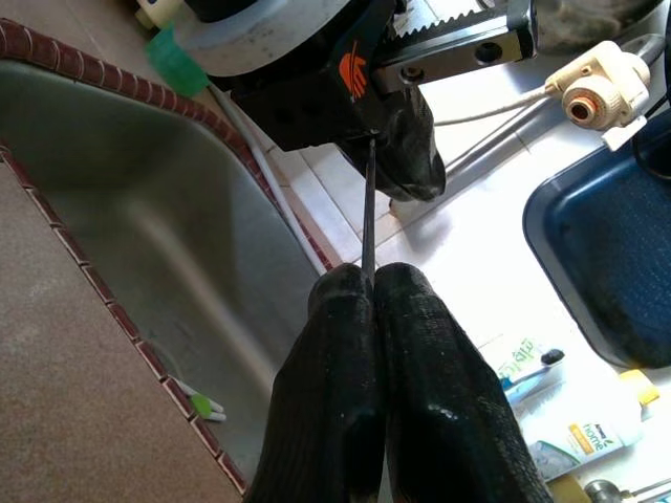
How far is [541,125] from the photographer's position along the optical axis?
0.514m

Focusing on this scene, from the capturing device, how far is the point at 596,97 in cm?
31.8

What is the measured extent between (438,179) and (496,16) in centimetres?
10.3

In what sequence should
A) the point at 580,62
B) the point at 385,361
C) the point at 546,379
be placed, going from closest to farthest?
1. the point at 385,361
2. the point at 580,62
3. the point at 546,379

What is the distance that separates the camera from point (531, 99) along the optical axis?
1.303 feet

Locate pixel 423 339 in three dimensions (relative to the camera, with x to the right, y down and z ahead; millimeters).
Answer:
(13, 14, 65)

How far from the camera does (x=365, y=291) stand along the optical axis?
0.079 metres

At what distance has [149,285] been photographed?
0.457 metres

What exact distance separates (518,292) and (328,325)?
0.537m

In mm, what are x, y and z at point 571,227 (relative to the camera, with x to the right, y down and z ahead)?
(277, -26, 492)

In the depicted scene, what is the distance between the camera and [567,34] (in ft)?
1.463

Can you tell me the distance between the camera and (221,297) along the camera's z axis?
0.512 metres

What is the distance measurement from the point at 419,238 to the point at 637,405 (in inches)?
12.52

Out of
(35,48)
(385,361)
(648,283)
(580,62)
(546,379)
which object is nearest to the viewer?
(385,361)

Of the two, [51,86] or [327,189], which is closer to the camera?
[51,86]

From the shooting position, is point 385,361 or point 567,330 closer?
point 385,361

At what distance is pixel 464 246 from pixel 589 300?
0.519ft

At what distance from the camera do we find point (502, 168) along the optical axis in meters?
0.532

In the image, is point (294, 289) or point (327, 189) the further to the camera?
point (327, 189)

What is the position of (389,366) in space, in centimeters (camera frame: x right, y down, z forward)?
(0.8, 1.8, 6.5)

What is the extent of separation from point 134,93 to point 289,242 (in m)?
0.225

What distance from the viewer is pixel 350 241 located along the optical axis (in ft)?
1.879

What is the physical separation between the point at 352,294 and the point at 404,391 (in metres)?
0.021
